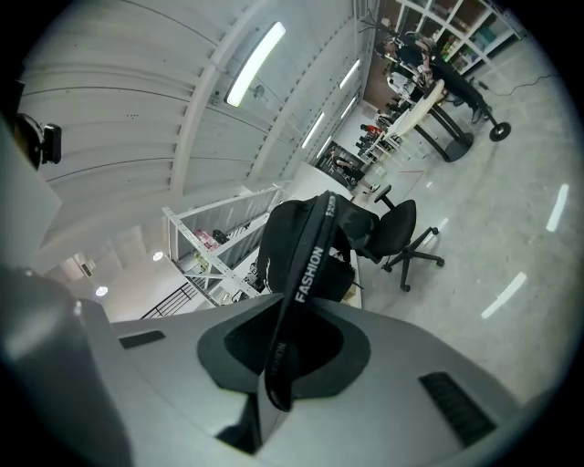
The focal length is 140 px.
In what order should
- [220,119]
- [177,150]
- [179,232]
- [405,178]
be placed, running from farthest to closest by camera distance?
[405,178] → [220,119] → [177,150] → [179,232]

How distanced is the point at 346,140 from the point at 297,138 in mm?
1996

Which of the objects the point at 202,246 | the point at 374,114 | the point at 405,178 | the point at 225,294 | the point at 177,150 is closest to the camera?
the point at 202,246

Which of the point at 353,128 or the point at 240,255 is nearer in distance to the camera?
the point at 240,255

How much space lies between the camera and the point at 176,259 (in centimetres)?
112.2

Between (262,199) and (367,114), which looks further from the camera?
(367,114)

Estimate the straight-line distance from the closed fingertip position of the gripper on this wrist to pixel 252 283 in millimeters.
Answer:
971

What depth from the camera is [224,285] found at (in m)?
6.162

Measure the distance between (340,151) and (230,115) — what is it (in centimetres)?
407.4

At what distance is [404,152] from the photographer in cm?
260.2

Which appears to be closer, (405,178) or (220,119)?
(220,119)

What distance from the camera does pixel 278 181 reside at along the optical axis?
450.4 cm

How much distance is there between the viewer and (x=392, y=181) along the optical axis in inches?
99.10

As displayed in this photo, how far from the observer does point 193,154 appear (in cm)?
160.7

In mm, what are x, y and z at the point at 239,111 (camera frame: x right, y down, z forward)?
(-758, -1833, 1696)

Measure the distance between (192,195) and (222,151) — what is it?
89.0 centimetres

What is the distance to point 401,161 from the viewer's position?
101.35 inches

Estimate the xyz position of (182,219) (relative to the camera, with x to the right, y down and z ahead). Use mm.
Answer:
(-801, -77, 902)

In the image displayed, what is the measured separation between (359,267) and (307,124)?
4174mm

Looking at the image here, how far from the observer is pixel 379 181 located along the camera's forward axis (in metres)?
3.263

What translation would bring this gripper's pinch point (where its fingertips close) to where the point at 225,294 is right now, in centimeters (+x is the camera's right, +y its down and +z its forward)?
(-325.1, 332.1, 636.6)

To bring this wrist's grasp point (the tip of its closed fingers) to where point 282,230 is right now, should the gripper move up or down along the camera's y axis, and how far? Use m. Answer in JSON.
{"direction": "up", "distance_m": 0.052}

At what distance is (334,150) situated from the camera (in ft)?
14.594

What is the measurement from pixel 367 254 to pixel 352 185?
4260 millimetres

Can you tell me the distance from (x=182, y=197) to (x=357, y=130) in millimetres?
5719

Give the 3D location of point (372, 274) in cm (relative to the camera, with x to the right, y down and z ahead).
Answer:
(101.1, 53.5, 146.6)

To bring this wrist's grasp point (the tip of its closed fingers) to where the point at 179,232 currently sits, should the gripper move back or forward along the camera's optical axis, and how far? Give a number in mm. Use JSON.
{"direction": "forward", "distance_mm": 834}
